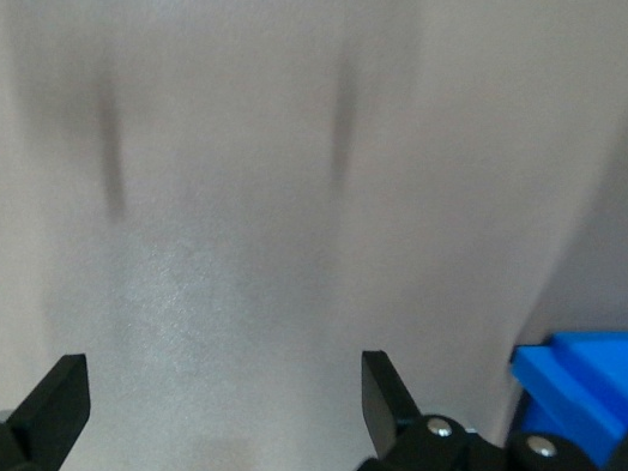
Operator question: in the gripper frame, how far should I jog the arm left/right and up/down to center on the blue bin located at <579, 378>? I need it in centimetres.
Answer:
The gripper should go 17.3 centimetres right and 4.1 centimetres down.
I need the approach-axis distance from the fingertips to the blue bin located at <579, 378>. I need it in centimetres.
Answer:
Looks like 6.0 centimetres.
